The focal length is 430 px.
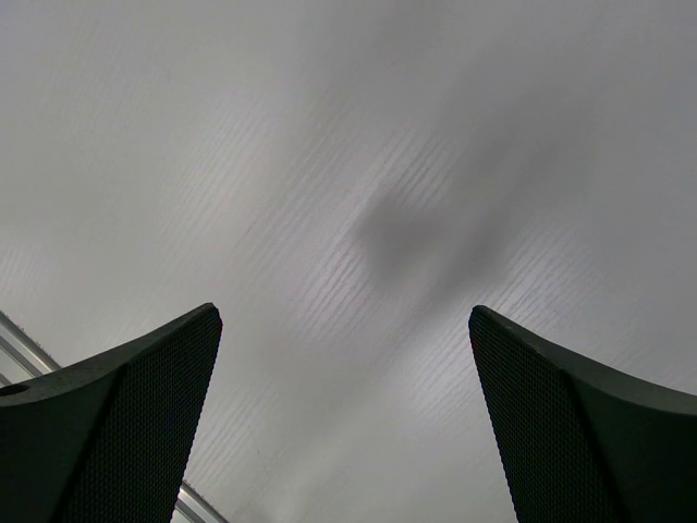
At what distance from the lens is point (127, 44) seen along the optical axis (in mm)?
260

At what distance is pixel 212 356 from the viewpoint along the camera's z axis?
0.140 m

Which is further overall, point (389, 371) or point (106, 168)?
point (106, 168)

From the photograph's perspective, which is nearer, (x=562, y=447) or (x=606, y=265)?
(x=562, y=447)

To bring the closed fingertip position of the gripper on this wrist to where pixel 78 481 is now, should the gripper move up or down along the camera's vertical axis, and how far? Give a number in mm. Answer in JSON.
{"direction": "down", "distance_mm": 20}

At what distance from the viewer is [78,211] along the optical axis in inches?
11.55

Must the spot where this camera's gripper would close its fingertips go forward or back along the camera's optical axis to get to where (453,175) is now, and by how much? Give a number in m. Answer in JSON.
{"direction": "forward", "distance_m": 0.079}

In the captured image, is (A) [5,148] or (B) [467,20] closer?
(B) [467,20]

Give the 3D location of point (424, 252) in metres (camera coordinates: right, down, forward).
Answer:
(0.041, -0.005, 0.239)

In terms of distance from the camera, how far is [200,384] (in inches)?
5.10

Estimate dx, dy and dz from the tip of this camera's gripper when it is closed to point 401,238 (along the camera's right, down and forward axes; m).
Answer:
(0.032, -0.031, 0.092)

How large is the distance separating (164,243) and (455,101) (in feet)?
0.657

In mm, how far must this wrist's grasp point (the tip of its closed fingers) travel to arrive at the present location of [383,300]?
104

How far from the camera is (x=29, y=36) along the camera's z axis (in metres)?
0.276

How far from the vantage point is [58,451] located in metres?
0.067

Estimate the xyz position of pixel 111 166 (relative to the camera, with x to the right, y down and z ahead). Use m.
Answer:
(-0.158, -0.063, 0.280)

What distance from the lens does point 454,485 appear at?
10.28 inches

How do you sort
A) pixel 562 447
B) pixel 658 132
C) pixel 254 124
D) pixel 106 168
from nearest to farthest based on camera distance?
1. pixel 562 447
2. pixel 658 132
3. pixel 254 124
4. pixel 106 168

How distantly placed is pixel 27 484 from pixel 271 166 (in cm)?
20.9

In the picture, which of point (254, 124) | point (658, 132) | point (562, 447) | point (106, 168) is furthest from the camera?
point (106, 168)

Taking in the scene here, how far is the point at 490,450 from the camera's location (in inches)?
9.89

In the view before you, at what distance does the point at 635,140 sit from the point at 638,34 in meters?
0.047

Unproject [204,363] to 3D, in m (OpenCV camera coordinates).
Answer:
(-0.045, 0.032, 0.131)

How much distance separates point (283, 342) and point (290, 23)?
187mm

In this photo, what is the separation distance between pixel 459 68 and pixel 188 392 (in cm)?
19.6

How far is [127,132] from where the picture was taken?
0.272 metres

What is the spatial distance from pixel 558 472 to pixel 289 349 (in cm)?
20.4
